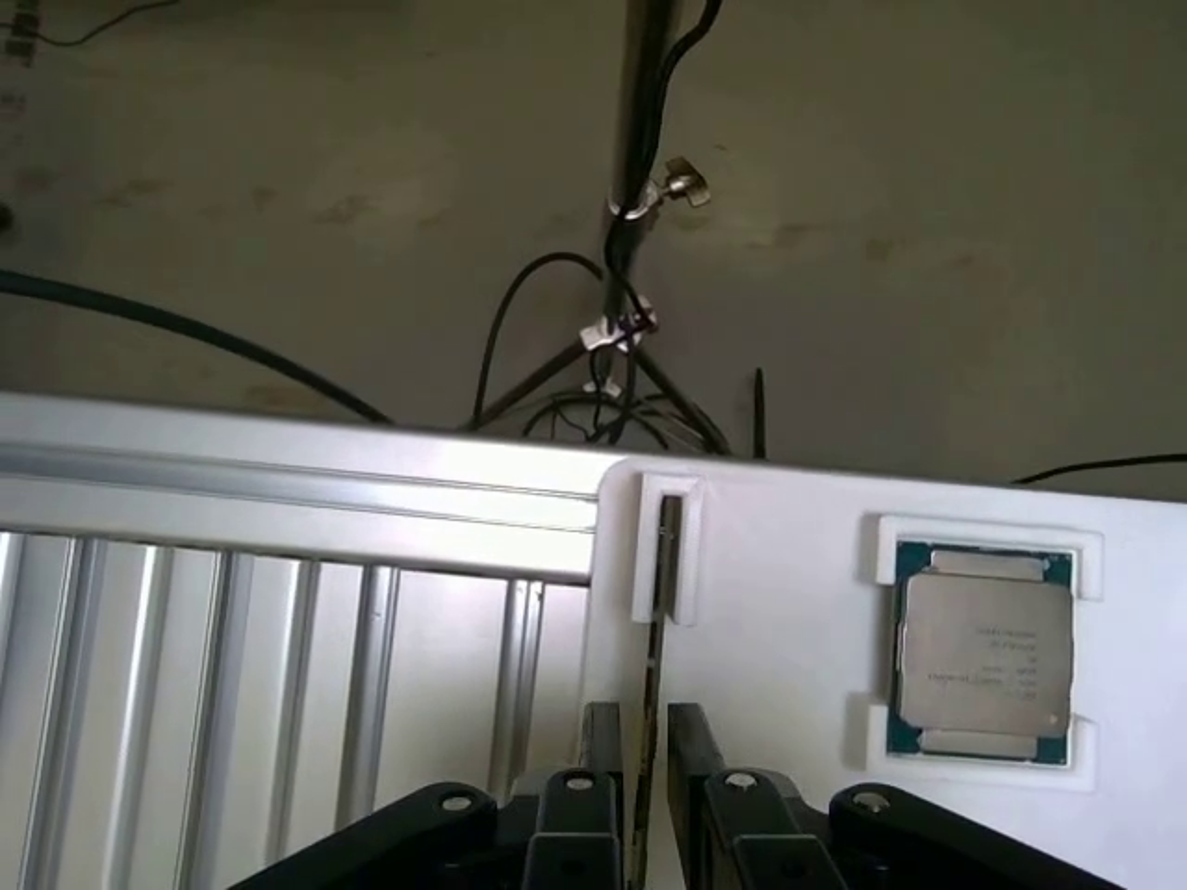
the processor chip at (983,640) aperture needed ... 4.4 centimeters
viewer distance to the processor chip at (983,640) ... 17.9 centimeters
